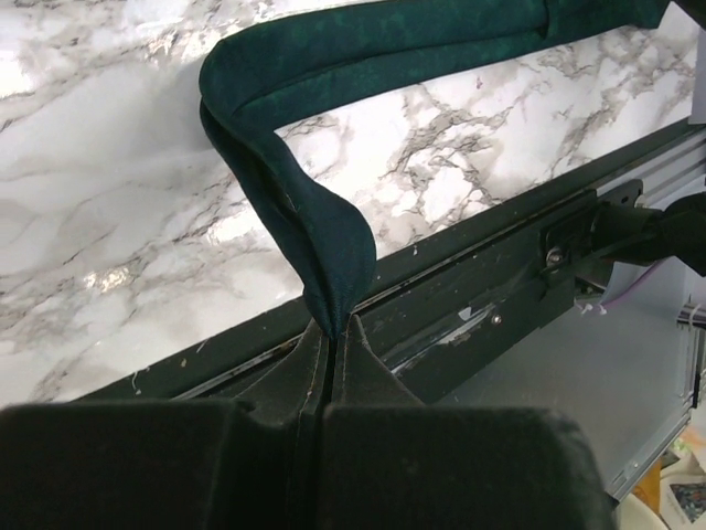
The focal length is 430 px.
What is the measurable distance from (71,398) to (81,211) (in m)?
0.10

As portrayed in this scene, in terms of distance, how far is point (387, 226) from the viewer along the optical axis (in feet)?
1.11

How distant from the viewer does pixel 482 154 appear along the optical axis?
378 mm

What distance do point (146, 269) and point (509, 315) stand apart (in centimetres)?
34.7

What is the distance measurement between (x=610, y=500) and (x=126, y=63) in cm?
84.7

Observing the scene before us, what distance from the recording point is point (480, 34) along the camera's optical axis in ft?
1.09

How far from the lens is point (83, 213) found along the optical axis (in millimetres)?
224

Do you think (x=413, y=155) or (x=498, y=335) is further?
(x=498, y=335)

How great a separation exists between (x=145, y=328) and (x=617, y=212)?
472 millimetres

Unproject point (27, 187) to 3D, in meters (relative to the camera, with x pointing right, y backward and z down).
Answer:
(-0.161, -0.209, -0.041)

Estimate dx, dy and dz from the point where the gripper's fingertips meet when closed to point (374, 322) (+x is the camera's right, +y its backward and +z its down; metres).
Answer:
(0.021, -0.204, 0.024)

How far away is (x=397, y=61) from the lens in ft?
0.99

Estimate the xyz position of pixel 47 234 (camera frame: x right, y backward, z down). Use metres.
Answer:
(-0.157, -0.218, -0.018)

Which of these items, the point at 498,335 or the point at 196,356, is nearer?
the point at 196,356

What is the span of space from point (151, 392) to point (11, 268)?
103 millimetres

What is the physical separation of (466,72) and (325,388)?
1.095 ft

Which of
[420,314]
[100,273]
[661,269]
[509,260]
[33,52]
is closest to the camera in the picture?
[33,52]

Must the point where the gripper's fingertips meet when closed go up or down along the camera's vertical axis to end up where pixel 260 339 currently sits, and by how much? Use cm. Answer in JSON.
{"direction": "down", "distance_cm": 2.9}

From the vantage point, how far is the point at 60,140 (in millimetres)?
212

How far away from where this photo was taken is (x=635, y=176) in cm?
53.6

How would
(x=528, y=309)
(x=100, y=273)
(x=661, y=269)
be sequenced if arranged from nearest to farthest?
1. (x=100, y=273)
2. (x=528, y=309)
3. (x=661, y=269)

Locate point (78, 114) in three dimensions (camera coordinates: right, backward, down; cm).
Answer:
(-13.9, -21.4, -7.8)

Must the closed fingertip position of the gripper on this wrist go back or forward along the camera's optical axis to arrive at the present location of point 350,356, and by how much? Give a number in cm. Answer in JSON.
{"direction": "back", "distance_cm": 4.6}

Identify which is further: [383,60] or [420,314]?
[420,314]

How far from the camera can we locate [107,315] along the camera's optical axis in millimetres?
242

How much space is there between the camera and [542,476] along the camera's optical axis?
31 mm

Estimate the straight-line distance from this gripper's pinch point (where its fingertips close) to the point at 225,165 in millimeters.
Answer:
155
